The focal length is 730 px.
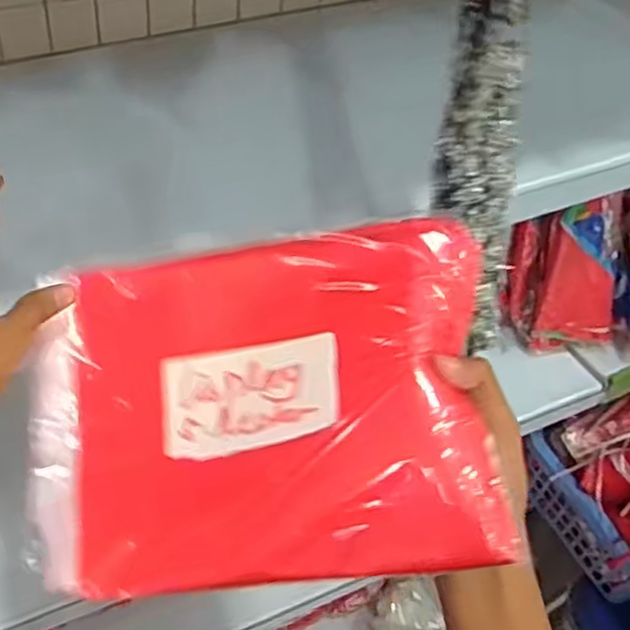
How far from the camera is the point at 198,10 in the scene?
77.1 centimetres

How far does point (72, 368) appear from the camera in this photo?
1.343 feet

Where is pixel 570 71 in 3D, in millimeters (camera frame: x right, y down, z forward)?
(259, -246, 817)

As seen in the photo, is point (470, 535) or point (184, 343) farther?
point (184, 343)

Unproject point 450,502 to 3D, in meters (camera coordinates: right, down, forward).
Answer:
(0.063, 0.089, 0.345)

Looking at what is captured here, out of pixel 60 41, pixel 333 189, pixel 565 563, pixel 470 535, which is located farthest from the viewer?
pixel 565 563

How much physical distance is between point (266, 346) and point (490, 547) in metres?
0.149

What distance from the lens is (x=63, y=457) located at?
15.55 inches

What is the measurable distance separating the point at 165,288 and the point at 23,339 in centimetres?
10.1

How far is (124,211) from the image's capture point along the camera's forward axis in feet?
1.740

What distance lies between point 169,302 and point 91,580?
16.1cm

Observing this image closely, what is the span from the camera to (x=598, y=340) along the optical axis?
3.135 feet

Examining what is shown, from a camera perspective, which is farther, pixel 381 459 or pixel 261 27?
pixel 261 27

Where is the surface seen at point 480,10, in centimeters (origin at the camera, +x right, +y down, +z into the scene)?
(9.4, -17.5, 45.9)

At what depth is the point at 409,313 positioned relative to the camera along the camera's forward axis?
0.363 m

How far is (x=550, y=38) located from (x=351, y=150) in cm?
33.9

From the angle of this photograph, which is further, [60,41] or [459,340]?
[60,41]

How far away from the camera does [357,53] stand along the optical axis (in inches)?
28.63

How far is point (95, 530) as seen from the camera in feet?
1.254

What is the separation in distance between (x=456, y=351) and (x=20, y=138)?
0.405 meters

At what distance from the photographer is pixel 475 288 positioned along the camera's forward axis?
1.272 ft

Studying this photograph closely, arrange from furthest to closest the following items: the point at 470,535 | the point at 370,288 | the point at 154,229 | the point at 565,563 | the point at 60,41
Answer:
1. the point at 565,563
2. the point at 60,41
3. the point at 154,229
4. the point at 370,288
5. the point at 470,535

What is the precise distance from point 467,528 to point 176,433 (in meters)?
0.160
